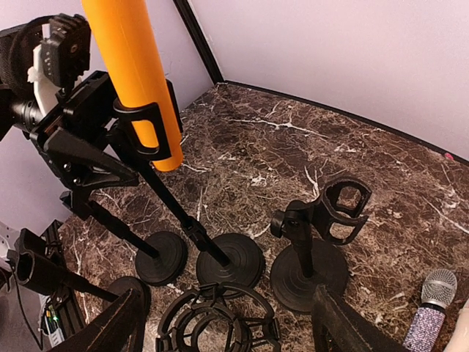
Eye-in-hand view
> For a narrow frame that holds only half the photo, left or right, which half should go in so the purple mic is excluded?
(A) right
(B) left
(B)
> Would the orange microphone be in the half of this photo touching the neighbouring image if the neighbour went on the right?
(A) no
(B) yes
(A)
> If each object's y is its pixel distance from the top edge of the image, which is farther from zero, the orange microphone or the purple mic?
(A) the orange microphone
(B) the purple mic
(B)
> If the orange microphone were mistakenly moved to exactly where the purple mic is, would it shift to the right or left?
(A) right
(B) left
(A)
> If you rotated this photo by 180 degrees, would the orange microphone be the lower of the two, compared with the purple mic?
(A) no
(B) yes
(B)
